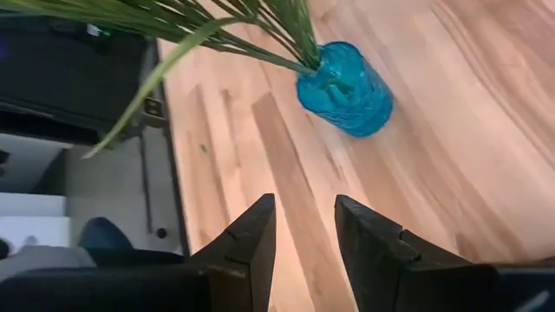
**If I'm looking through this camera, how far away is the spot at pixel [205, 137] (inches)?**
Depth: 17.9 in.

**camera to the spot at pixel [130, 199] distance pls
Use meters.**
The depth is 2.277 m.

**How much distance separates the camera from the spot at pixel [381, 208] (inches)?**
The spot at pixel [381, 208] sits about 10.5 in away.

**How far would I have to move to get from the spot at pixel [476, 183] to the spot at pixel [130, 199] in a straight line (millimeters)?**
Somewhere around 2508 mm.

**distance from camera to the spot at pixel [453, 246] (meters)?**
Maybe 0.226 m.

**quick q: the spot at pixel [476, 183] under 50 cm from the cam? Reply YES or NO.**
YES

